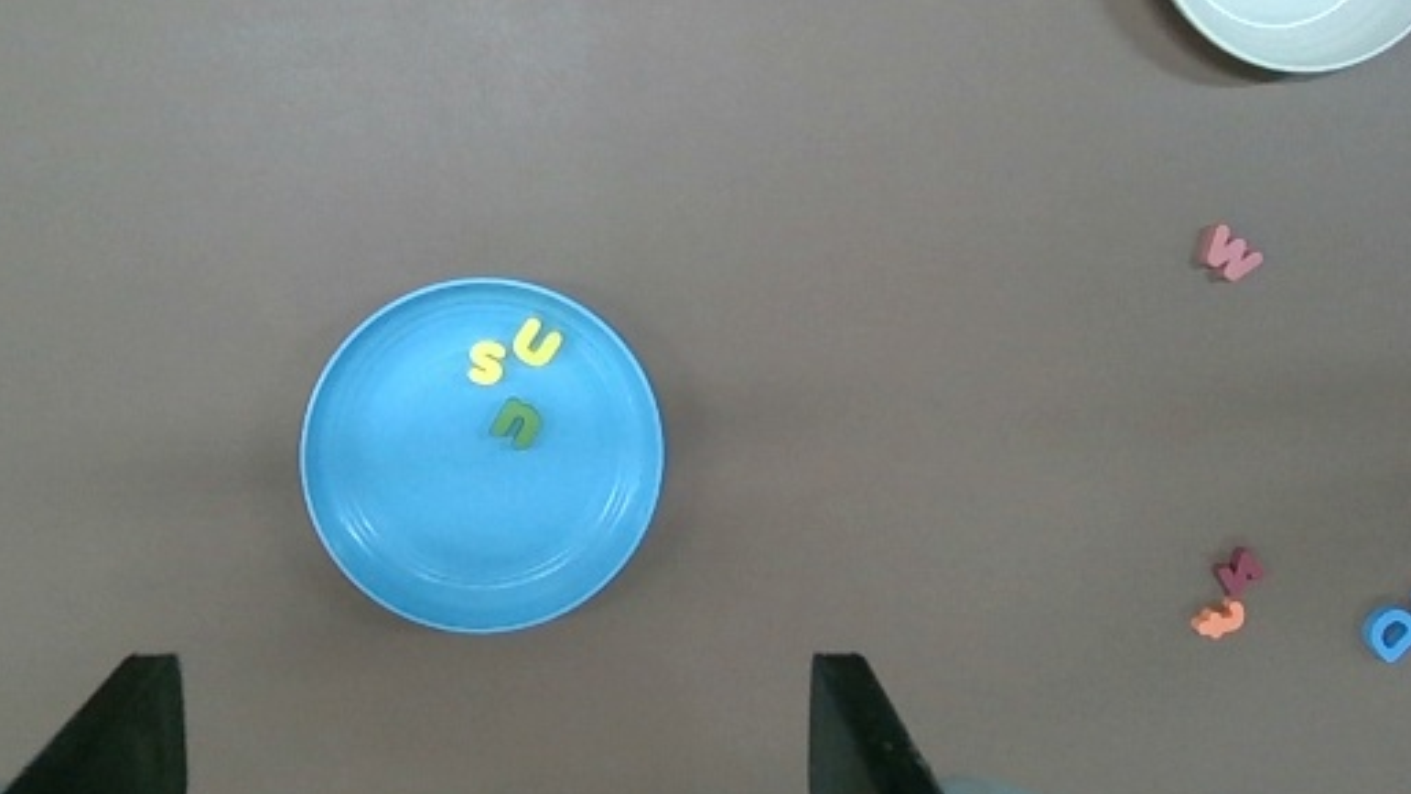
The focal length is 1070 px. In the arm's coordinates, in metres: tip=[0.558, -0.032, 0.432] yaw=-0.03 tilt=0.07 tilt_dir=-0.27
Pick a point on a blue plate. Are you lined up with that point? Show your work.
Blue plate: pixel (484, 451)
Going straight down, the gripper lands at: (495, 305)
Offset right in the picture ≈ -0.007 m
Offset up in the picture ≈ -0.084 m
Picture right, in the arm's axes = (cos(yaw), sin(yaw)) = (cos(-0.03), sin(-0.03)) = (1.000, -0.030)
Picture up, in the arm's axes = (-sin(yaw), cos(yaw)) = (0.030, 1.000)
Move = offset right × picture right + offset up × picture up = -0.007 × (1.000, -0.030) + (-0.084) × (0.030, 1.000) = (-0.010, -0.084) m
New position = tip + move = (0.558, -0.032) + (-0.010, -0.084) = (0.548, -0.116) m
Length of the move = √((-0.010)² + (-0.084)²) = 0.085 m
Lined up (within 0.02 m)? 0.085 ≥ 0.02, so no
